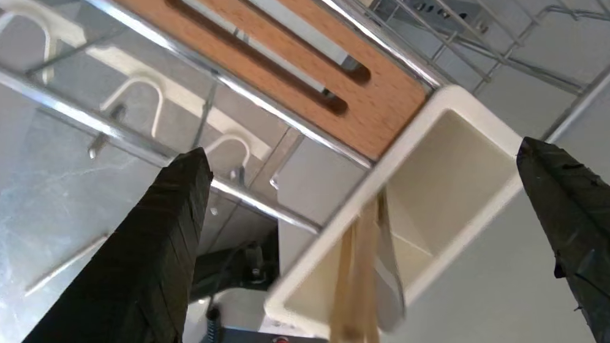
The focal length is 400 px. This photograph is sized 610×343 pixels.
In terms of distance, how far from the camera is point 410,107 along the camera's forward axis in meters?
0.207

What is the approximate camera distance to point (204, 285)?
67.0cm

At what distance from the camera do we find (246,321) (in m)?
0.700

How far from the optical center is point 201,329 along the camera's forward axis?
0.708 m

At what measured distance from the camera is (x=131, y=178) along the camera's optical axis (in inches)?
32.97

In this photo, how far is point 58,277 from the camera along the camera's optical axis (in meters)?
0.952

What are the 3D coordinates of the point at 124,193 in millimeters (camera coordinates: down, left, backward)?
(47, 375, -854)

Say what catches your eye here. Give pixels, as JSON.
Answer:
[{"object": "caddy", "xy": [452, 177]}, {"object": "pale flat utensil", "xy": [387, 282]}]

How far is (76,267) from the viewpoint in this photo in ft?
3.128

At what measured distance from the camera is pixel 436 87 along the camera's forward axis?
203mm

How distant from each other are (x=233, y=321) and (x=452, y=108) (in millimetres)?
609

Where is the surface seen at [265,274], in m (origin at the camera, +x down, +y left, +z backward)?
(0.180, 0.069, -0.697)
